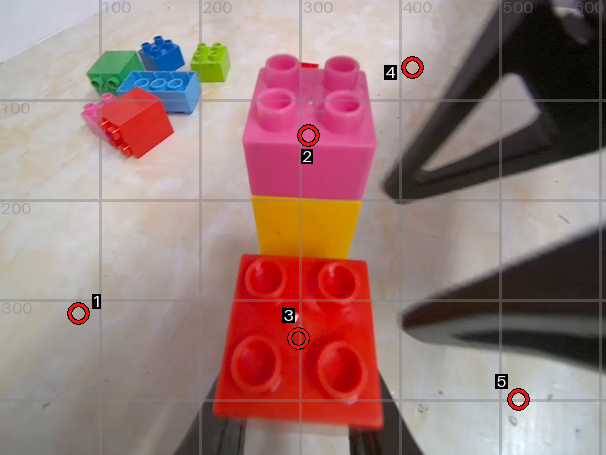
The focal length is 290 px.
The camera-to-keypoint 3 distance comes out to 67 mm.
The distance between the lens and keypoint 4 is 298 mm.
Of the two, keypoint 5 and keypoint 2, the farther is keypoint 5.
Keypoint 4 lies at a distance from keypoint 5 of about 276 mm.
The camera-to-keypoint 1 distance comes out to 164 mm.
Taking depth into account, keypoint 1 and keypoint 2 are 174 mm apart.
